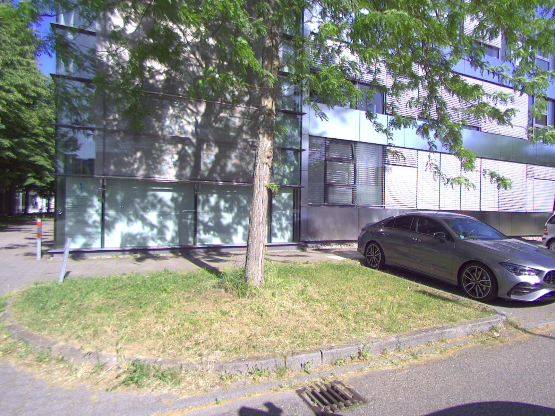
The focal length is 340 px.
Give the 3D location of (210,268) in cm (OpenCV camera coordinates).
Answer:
(-135, 117, 693)

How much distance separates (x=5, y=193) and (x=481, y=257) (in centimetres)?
4372

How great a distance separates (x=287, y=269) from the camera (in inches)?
281

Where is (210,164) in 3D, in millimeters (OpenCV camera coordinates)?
(-1783, -1118, 9217)

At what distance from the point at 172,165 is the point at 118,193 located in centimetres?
144

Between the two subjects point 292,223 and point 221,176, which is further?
point 292,223

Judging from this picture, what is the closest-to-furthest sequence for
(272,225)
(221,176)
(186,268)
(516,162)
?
(186,268) → (221,176) → (272,225) → (516,162)

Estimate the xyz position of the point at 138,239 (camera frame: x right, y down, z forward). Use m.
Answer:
(-3.50, 0.76, 8.76)

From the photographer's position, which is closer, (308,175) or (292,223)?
(292,223)

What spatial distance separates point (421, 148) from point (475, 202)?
12.7ft

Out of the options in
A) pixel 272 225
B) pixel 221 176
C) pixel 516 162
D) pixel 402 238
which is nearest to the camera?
pixel 402 238

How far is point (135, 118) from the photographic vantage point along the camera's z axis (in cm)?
799

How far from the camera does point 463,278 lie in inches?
233

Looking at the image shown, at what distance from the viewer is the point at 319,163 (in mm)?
11826

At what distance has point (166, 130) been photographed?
8.73 metres

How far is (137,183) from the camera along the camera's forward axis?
875 cm

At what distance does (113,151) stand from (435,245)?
7440mm

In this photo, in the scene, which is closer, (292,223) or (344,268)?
(344,268)

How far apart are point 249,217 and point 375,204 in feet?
27.1

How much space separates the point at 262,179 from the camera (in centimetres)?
518

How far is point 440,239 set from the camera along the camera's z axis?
6478mm

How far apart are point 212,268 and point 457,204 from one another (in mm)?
11572

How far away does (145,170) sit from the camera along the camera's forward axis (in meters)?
8.53
